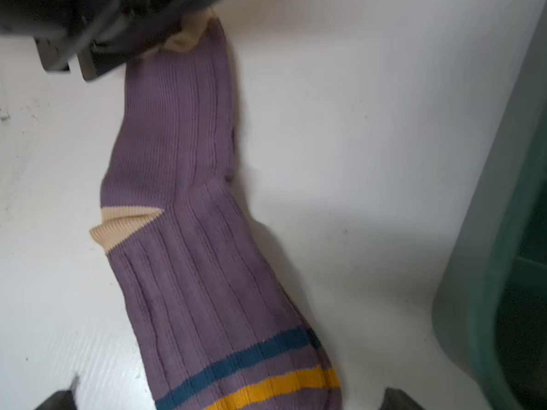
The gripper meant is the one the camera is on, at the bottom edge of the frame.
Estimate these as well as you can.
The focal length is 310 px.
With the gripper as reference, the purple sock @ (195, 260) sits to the left.
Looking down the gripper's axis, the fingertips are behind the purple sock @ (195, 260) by 10 cm.
